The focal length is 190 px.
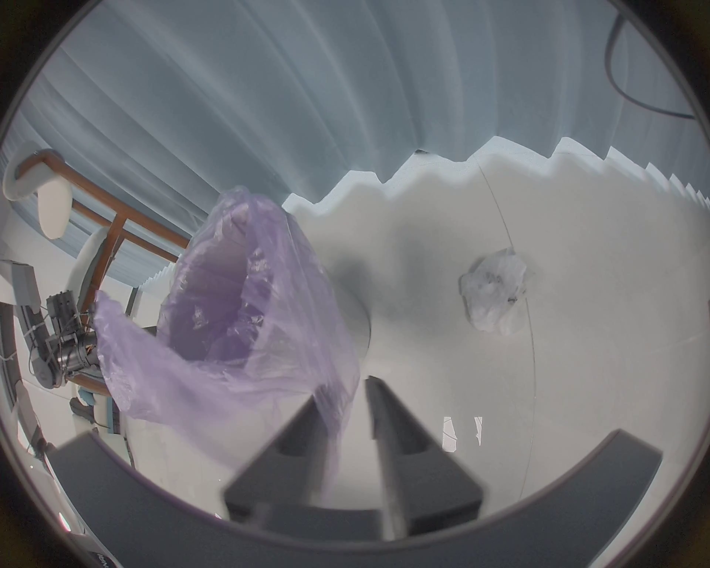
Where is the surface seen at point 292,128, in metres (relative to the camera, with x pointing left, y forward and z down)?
(0.129, 0.323, -0.329)

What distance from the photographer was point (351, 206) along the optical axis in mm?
439

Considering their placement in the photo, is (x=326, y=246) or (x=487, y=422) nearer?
(x=487, y=422)

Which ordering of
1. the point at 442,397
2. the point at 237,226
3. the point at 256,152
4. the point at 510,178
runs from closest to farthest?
the point at 237,226 < the point at 442,397 < the point at 510,178 < the point at 256,152

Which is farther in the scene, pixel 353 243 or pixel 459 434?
pixel 353 243

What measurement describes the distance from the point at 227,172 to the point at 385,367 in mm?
567

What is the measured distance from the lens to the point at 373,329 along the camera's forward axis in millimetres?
320

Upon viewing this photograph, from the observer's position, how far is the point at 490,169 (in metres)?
0.330

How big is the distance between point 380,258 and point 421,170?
0.824ft

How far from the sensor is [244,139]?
0.383 metres

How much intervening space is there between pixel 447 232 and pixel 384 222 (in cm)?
13.0

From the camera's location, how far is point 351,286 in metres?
0.372

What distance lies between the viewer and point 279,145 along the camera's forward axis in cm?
33.9

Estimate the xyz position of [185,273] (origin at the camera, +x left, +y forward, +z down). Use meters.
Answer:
(0.194, 0.176, -0.013)

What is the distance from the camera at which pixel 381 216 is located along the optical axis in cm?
39.4

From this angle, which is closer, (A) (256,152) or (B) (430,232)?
(B) (430,232)

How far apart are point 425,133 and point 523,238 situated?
0.303 m

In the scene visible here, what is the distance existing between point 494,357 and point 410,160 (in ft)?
1.566

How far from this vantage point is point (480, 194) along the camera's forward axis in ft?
1.046

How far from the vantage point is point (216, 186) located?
392 millimetres

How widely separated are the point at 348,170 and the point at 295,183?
15.4cm

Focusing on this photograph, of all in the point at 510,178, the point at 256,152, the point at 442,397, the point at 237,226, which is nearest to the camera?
the point at 237,226

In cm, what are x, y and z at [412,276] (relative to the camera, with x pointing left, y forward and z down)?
(-10.2, 32.5, -1.4)
